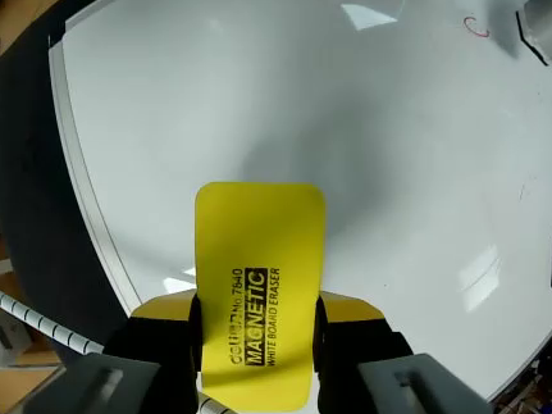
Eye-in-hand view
Check if the spot at pixel (295, 226) is closer to camera than the spot at pixel (315, 177). yes
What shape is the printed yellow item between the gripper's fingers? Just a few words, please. Rectangle with rounded corners
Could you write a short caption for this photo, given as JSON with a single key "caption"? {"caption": "A gripper holding a yellow magnetic whiteboard eraser above a glossy white surface"}
Estimate the distance between the camera and the yellow eraser @ (260, 250). Give it in inches. A rough figure will do. roughly 4 inches
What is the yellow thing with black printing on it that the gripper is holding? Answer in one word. Eraser
